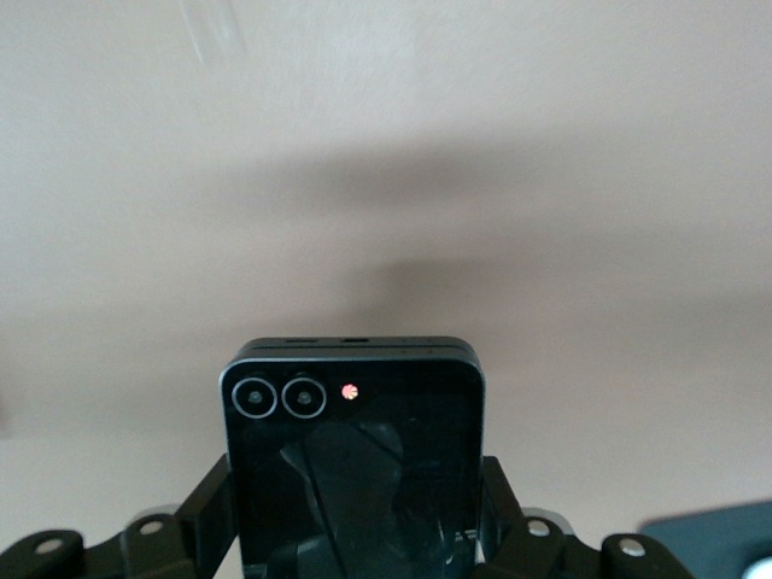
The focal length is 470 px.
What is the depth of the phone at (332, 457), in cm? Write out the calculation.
Physical size ≈ 7.1 cm
Edges: (228, 457), (481, 457)
Apparent size = 481 - 228 = 253 px
Depth = focal length × physical size / apparent size = 470 × 7.1 / 253 = 13.2 cm
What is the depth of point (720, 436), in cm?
30.2
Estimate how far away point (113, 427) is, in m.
0.310
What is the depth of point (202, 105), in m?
0.231
